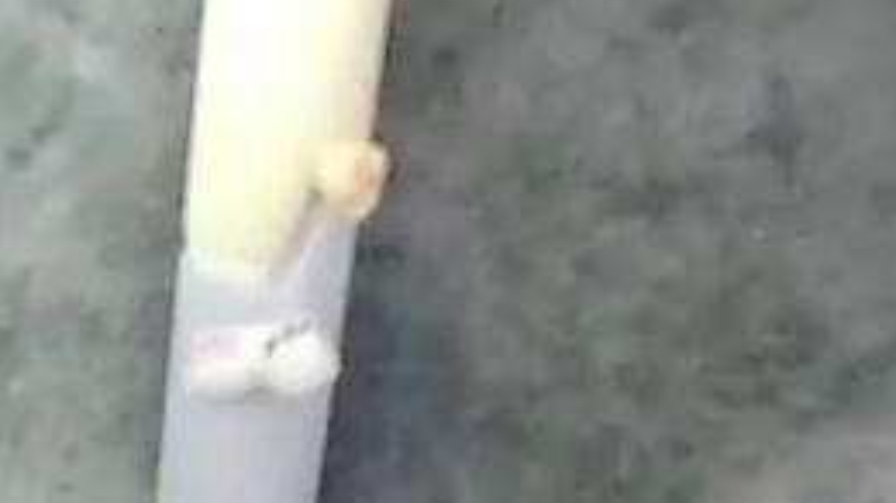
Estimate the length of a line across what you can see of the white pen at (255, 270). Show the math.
Actual size ≈ 1.2 cm
Edges: (179, 261), (347, 281)
Apparent size = √((347 - 179)² + (281 - 261)²) = 169 px
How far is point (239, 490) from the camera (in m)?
0.121
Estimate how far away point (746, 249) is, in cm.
11.8
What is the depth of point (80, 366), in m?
0.123
